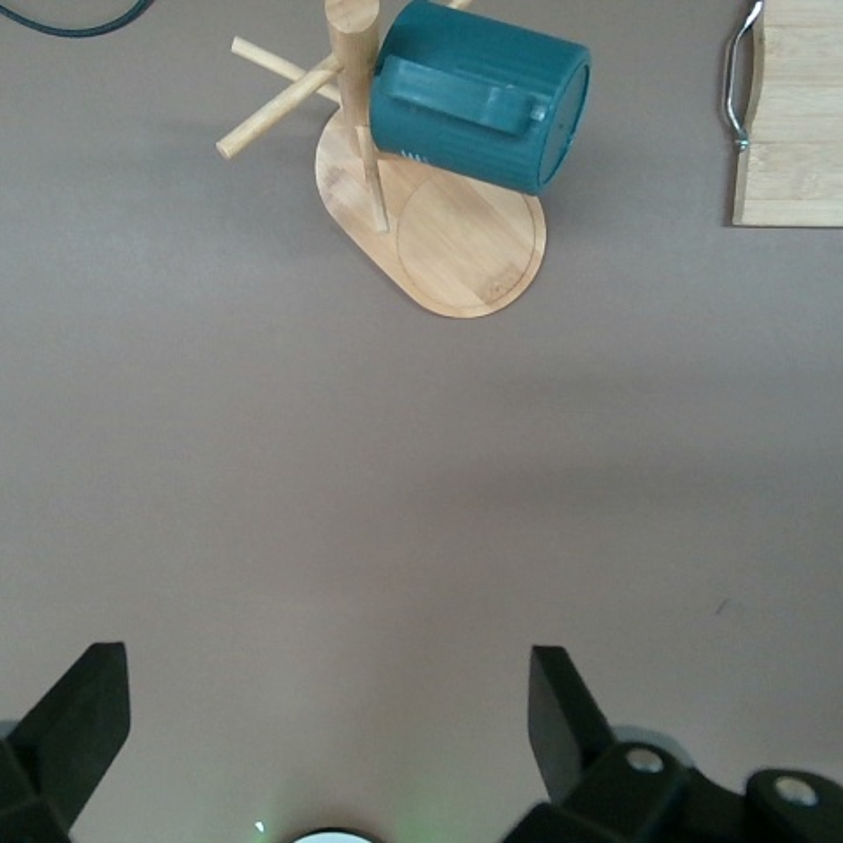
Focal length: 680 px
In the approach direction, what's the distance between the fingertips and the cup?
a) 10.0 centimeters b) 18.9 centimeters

b

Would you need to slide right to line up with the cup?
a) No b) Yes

b

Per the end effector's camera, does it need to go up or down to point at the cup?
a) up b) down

a

